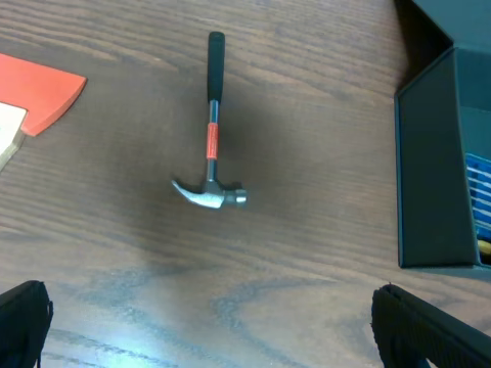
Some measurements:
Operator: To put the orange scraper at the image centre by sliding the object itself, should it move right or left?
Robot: right
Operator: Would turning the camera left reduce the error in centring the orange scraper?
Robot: yes
